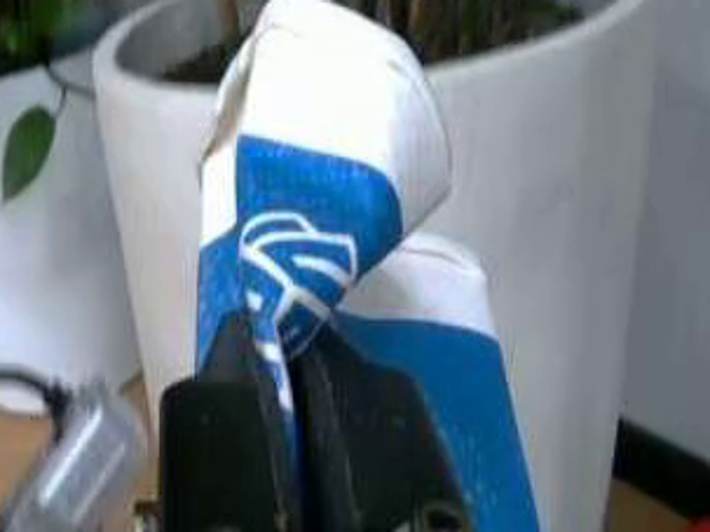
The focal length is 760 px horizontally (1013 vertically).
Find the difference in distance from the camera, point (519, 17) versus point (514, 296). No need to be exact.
Roughly 200 mm.
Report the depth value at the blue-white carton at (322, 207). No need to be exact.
I'd estimate 142 mm.
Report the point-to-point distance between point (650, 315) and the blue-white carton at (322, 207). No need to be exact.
Estimated: 802 mm.
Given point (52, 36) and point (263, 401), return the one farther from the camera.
Point (52, 36) is further.
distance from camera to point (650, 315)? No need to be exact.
880 mm, roughly.
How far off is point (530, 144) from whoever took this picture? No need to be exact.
About 437 mm from the camera.
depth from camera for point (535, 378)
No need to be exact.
About 487 mm from the camera.
